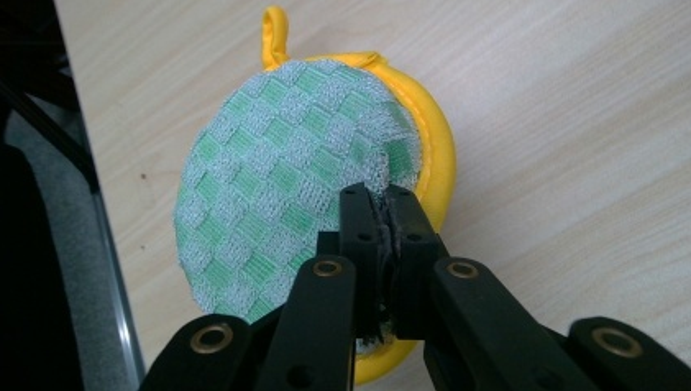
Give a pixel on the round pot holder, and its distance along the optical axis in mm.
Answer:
[292,188], 122 mm

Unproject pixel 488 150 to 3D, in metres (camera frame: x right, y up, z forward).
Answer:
(0.063, 0.020, 0.157)

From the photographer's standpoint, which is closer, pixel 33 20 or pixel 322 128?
pixel 322 128

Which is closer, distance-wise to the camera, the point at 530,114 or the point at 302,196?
the point at 302,196

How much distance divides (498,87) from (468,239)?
0.070 meters

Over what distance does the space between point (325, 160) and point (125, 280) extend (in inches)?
6.52

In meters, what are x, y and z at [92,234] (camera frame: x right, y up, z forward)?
(-0.771, -0.118, 1.077)

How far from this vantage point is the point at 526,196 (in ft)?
0.485

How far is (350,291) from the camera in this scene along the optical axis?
0.065 meters

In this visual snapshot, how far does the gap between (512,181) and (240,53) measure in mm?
171

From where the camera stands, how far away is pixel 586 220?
139mm

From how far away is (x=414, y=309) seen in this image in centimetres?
8.0

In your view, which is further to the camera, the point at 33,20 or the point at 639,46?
the point at 33,20

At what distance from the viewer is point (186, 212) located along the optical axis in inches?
5.83

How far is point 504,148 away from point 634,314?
0.077 meters

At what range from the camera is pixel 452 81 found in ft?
0.554

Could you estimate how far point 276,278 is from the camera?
117 mm

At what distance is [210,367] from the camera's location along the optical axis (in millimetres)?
52
